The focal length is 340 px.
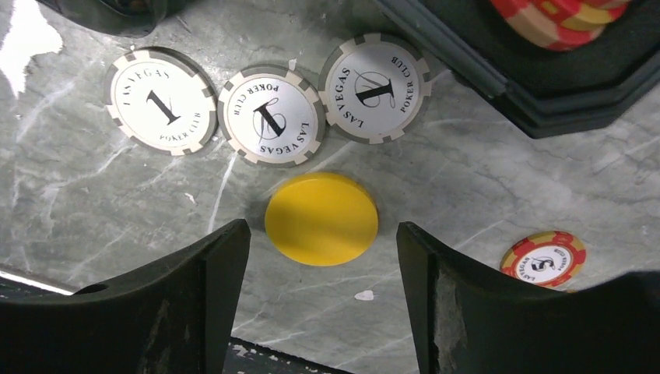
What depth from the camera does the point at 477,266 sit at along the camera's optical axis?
9.0 cm

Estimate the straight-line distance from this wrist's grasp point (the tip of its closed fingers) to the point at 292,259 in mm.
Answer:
32

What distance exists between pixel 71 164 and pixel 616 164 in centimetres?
22.6

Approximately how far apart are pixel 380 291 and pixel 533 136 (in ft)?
0.420

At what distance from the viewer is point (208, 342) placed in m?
0.101

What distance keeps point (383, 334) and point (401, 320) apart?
0.017 meters

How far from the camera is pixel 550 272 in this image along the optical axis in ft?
0.557

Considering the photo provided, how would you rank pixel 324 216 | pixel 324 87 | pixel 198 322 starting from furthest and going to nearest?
pixel 324 216
pixel 324 87
pixel 198 322

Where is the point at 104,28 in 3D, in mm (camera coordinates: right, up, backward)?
(-66, 45, -95)

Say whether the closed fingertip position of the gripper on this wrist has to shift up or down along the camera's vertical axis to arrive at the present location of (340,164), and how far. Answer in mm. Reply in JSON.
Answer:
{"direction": "up", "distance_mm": 27}

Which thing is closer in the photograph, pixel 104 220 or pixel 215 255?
pixel 215 255

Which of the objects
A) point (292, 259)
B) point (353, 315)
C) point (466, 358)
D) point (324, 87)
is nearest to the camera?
point (466, 358)

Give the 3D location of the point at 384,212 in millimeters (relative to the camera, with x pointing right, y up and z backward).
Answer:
(22, -12, -152)

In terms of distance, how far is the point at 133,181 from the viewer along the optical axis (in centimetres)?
14.3

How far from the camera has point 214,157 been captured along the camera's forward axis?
0.137 m

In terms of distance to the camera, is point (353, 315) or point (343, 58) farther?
point (353, 315)

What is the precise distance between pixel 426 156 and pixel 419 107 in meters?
0.021

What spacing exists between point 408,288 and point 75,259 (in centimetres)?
16.6

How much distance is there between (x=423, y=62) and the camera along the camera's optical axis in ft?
0.376

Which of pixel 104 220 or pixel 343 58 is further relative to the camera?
pixel 104 220

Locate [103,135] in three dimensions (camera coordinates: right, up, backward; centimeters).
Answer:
(-9.2, 1.9, -13.2)

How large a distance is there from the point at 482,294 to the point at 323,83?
0.085 metres

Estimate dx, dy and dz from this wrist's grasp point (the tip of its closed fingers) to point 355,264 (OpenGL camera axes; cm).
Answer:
(1.5, -2.1, -2.2)

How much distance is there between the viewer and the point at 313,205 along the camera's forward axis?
144mm

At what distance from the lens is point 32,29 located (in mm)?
110

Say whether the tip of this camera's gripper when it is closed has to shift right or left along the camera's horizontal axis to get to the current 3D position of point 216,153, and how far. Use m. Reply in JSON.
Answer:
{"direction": "left", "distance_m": 0.043}

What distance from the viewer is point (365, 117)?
0.126 m
